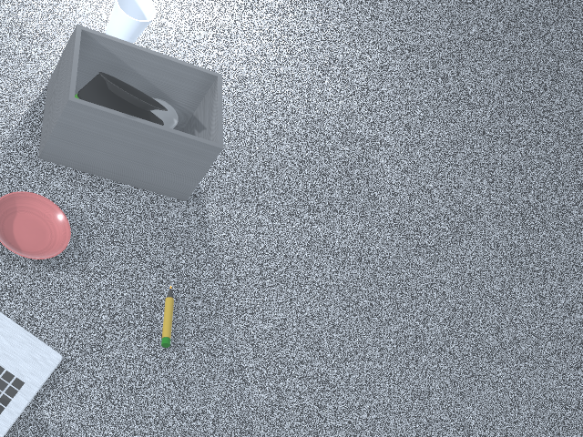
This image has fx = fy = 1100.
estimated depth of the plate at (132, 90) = 2.12 metres
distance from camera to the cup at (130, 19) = 2.25 metres
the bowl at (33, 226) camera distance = 1.94 metres
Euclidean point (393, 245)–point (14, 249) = 0.86 metres
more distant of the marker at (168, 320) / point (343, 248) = point (343, 248)
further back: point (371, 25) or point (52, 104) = point (371, 25)
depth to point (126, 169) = 2.07 metres
